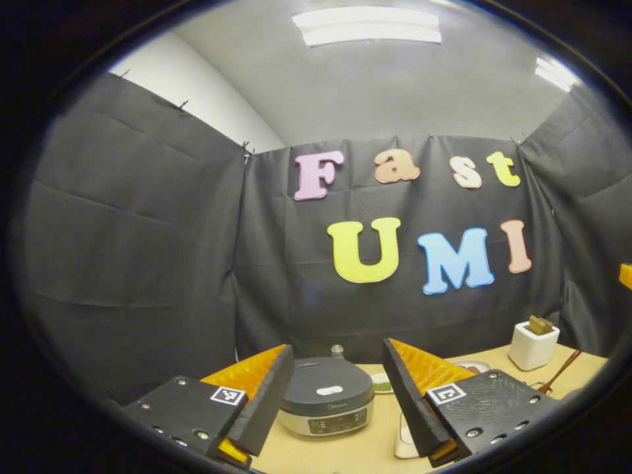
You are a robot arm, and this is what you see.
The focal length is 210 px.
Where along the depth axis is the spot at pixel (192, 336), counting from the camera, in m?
Around 0.715 metres
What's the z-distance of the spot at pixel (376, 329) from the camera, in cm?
Around 83.8 centimetres
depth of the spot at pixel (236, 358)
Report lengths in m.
Around 0.931 metres
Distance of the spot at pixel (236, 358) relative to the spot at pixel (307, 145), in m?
Around 1.511 metres
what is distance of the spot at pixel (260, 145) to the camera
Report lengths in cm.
Around 221.2 centimetres
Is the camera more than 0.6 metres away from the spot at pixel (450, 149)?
Yes
